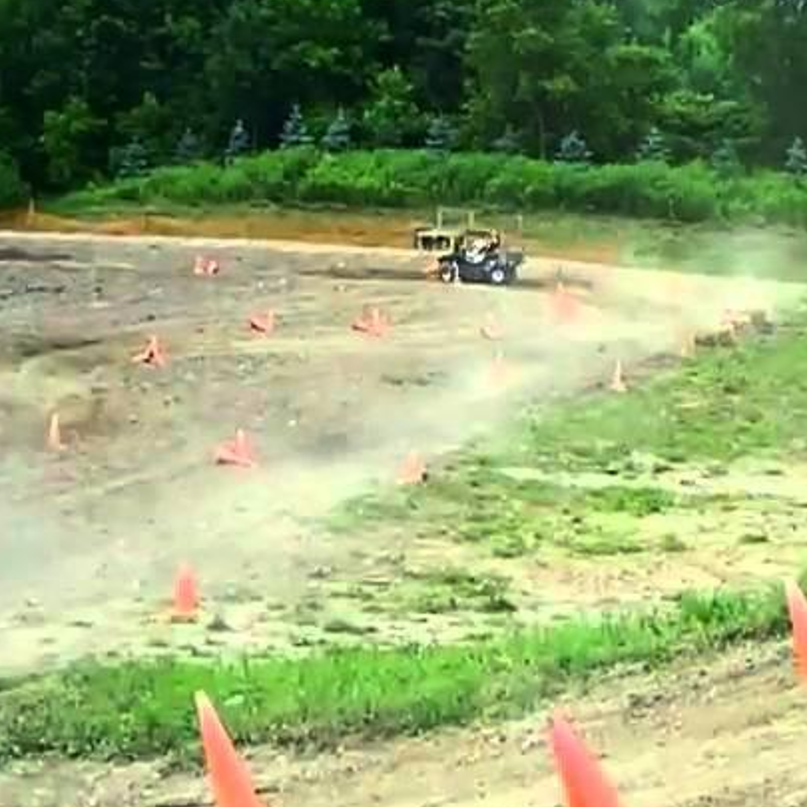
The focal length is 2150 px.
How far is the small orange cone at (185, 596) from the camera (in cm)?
1420.3
